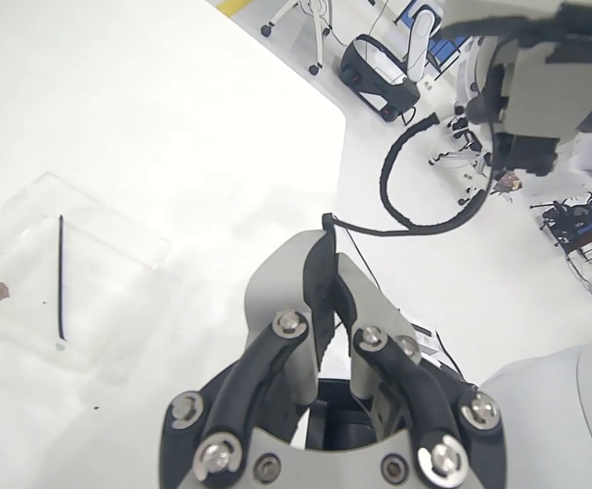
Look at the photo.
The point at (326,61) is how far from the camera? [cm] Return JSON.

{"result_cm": 258.6}

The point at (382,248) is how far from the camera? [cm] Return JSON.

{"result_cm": 179.6}

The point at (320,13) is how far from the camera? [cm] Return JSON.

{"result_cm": 262.6}

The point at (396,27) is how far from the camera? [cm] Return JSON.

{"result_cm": 425.7}

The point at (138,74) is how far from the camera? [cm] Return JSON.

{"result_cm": 37.2}

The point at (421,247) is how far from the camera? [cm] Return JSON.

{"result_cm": 202.8}

